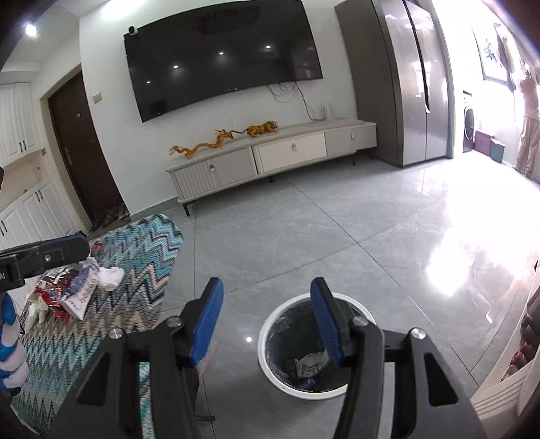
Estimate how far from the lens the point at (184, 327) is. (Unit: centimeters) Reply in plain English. From the viewpoint of this photo, the point at (184, 327) is 7.5 centimeters away.
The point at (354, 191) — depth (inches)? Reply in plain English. From where the picture was taken, the point at (354, 191) is about 52.1 inches away.
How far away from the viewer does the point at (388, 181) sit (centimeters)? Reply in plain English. The point at (388, 181) sits 135.3 centimeters from the camera.
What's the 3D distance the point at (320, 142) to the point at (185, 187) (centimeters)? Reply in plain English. Measured in 3D, the distance from the point at (320, 142) to the point at (185, 187) is 110.5 centimeters.
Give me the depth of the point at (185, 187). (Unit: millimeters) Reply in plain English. From the viewpoint of this photo, the point at (185, 187) is 1413 millimeters away.
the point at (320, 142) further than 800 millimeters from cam yes
